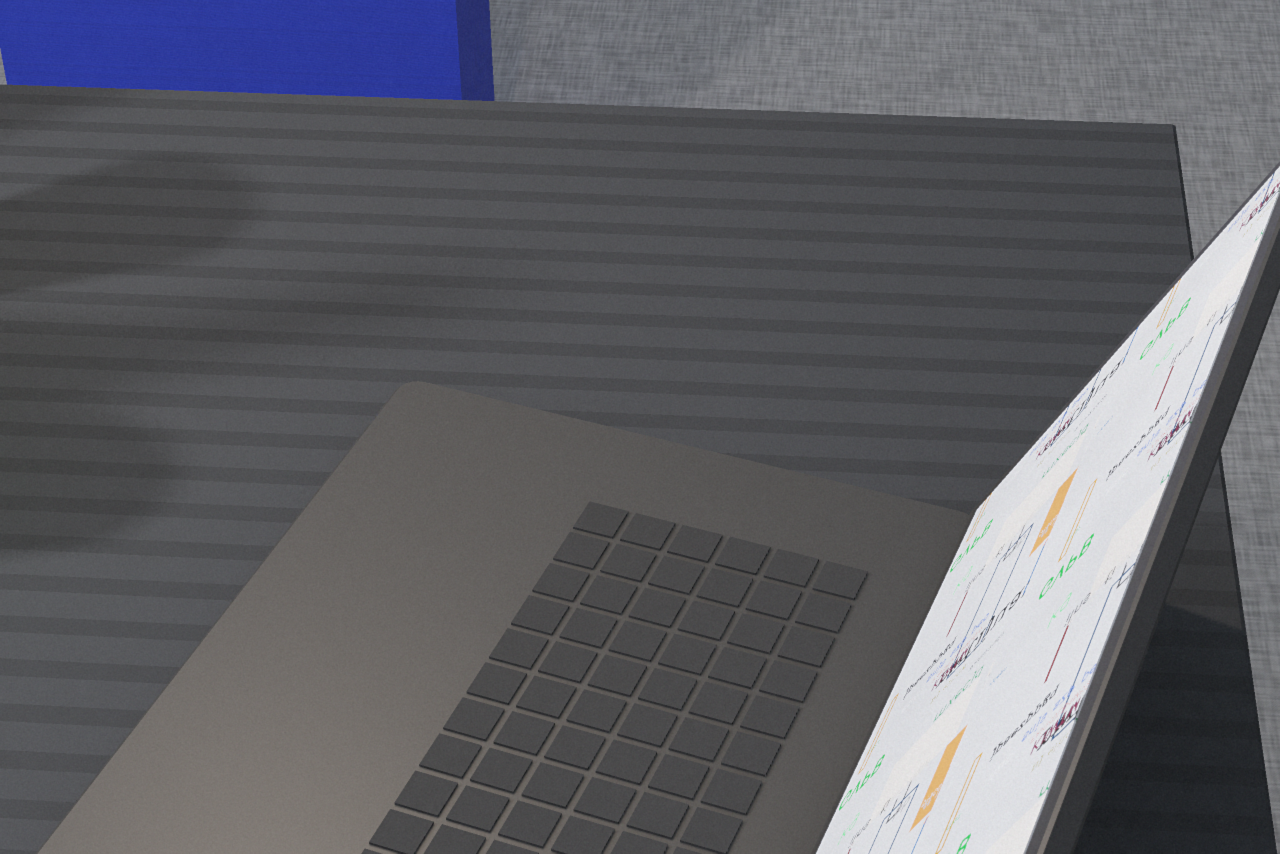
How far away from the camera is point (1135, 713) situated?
3.038 ft

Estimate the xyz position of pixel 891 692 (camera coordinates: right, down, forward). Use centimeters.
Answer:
(8.7, 9.2, 91.0)

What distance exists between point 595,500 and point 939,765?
27.6 centimetres

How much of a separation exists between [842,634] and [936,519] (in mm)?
74

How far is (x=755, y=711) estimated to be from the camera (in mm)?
911

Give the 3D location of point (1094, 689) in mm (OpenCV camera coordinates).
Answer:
(111, 64, 645)

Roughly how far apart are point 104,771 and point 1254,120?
7.259 ft

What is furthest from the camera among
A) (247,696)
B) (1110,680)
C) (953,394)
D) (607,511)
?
(953,394)

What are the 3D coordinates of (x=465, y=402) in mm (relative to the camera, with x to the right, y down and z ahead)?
(-70, -10, 1051)

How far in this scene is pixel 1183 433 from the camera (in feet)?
2.400

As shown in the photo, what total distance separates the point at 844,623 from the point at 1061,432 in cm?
10.5

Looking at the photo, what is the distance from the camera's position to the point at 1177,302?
34.11 inches

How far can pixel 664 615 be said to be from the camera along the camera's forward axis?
3.116 feet

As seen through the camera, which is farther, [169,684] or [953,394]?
[953,394]

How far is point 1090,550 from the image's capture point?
74.9 cm

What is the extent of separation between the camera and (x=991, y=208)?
3.864 ft

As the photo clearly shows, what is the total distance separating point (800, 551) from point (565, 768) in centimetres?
14.0

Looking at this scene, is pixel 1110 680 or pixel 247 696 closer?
pixel 1110 680

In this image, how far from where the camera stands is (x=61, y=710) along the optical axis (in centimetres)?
93.4

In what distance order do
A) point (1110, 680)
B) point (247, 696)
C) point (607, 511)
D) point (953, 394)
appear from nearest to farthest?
point (1110, 680), point (247, 696), point (607, 511), point (953, 394)

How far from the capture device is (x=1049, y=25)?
3.051 meters
